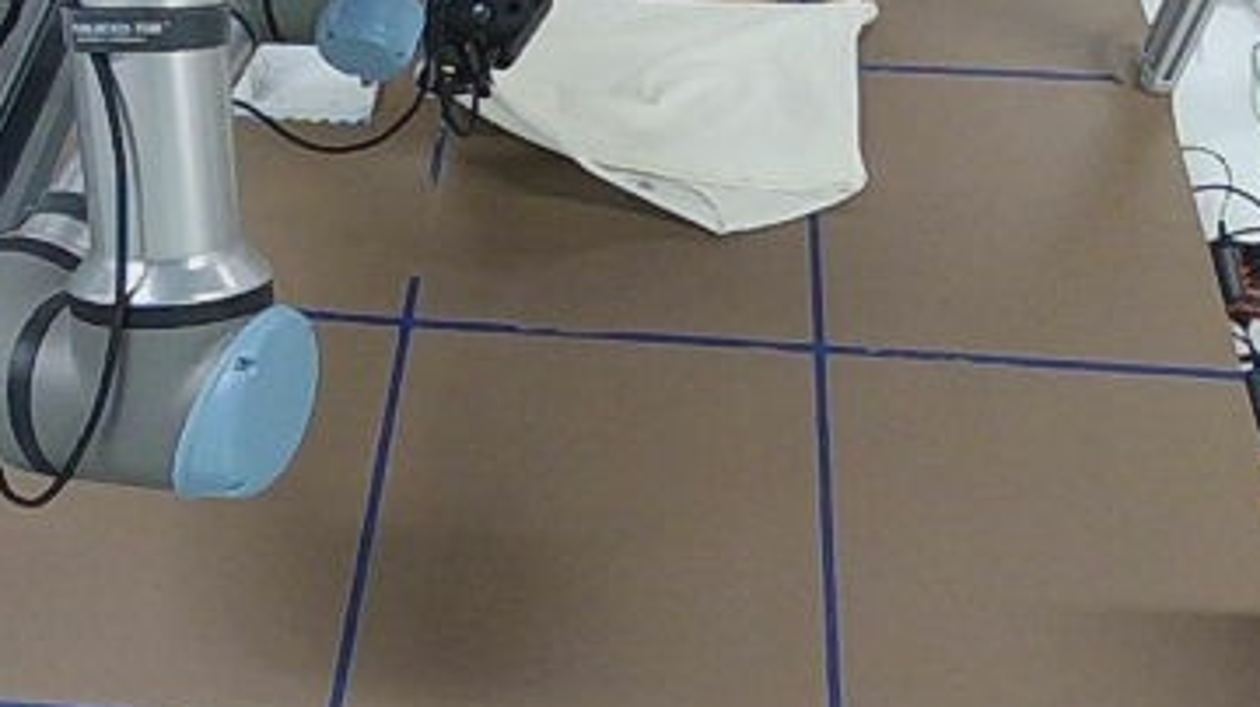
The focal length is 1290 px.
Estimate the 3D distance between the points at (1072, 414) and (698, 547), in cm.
38.0
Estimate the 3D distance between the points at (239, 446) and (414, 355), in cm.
51.3
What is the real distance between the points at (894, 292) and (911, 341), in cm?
5.8
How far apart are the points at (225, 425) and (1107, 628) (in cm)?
75.5
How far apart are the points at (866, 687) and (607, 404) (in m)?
0.342
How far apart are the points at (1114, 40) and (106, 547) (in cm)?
121.0
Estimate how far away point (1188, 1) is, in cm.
133.2
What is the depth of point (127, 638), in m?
1.066
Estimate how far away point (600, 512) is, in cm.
113.2
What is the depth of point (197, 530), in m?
1.122
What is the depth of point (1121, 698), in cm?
103.8
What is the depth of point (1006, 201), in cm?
135.1
